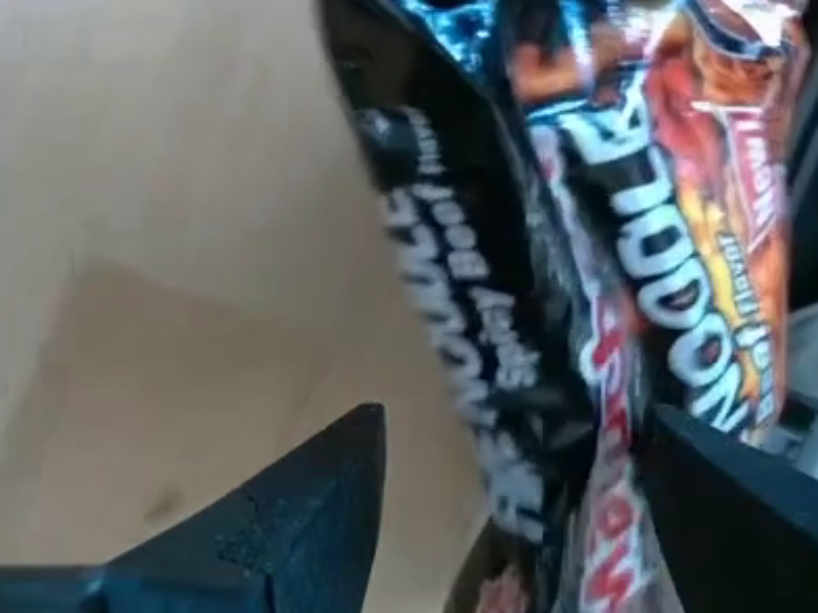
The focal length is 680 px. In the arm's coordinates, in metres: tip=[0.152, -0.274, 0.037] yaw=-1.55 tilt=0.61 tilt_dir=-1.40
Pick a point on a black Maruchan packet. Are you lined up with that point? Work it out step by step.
Black Maruchan packet: at (583, 207)
Going straight down, the gripper lands at: (510, 428)
Gap right in the picture ≈ 0.007 m
Gap up in the picture ≈ 0.036 m
Picture right, in the arm's axes = (cos(yaw), sin(yaw)) = (cos(-1.55), sin(-1.55)) = (0.021, -1.000)
Picture up, in the arm's axes = (-sin(yaw), cos(yaw)) = (1.000, 0.021)
Move = gap right × picture right + gap up × picture up = 0.007 × (0.021, -1.000) + 0.036 × (1.000, 0.021) = (0.036, -0.006) m
Target = tip + move = (0.152, -0.274) + (0.036, -0.006) = (0.188, -0.280) m
Distance to move = √(0.036² + (-0.006)²) = 0.036 m
Lined up (within 0.02 m)? 0.036 ≥ 0.02, so no
